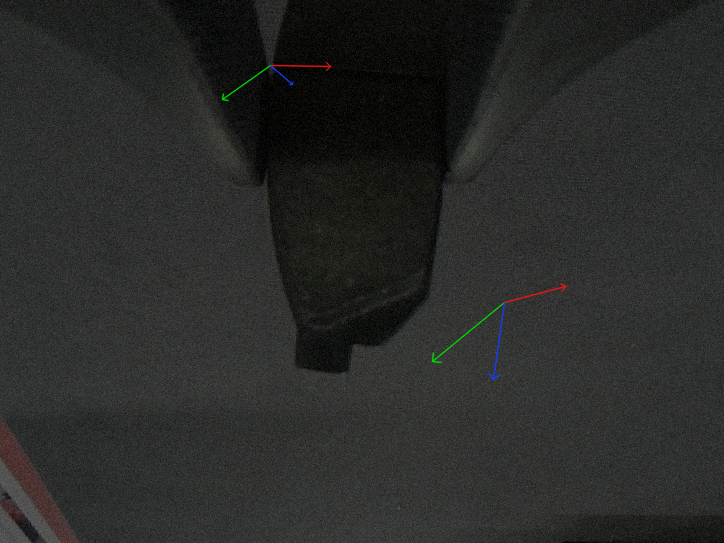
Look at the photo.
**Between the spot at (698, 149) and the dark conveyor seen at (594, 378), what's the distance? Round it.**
27 centimeters

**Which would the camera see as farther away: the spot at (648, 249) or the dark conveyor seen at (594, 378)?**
the dark conveyor seen at (594, 378)

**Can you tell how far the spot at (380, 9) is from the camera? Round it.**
12 centimeters

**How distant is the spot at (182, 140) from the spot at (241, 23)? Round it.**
29 centimeters

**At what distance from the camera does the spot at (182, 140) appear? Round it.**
37 centimeters

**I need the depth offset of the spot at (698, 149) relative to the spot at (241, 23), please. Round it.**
30 centimeters

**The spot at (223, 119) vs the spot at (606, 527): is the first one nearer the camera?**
yes

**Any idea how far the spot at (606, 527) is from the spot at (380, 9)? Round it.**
100 centimeters

